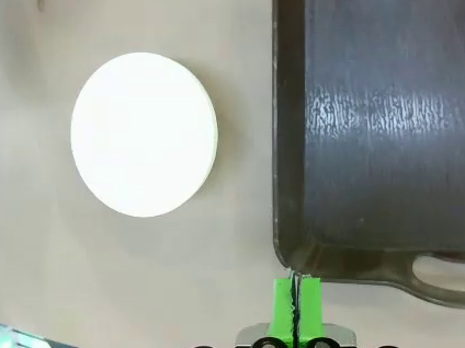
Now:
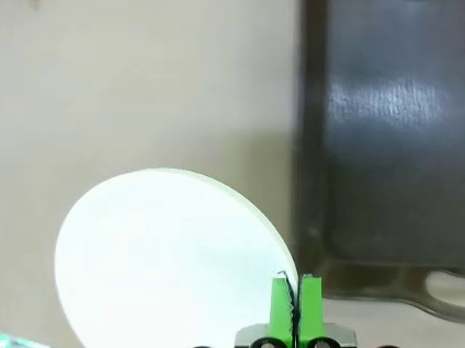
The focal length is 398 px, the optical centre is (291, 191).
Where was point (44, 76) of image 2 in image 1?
[48, 71]
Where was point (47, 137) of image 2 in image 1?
[49, 128]
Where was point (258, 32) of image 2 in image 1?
[241, 23]
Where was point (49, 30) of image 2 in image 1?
[54, 29]
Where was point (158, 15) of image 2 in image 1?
[151, 12]
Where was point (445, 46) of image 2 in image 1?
[419, 28]
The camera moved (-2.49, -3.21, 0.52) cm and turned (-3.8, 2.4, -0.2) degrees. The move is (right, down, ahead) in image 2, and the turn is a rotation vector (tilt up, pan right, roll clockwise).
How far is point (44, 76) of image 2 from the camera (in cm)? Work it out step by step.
Same point in image 1: (48, 71)
Lens distortion: too large to triangulate
Depth ≈ 28.3 cm
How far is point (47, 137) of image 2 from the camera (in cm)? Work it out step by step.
Same point in image 1: (49, 128)
Lens distortion: too large to triangulate
Depth ≈ 29.7 cm
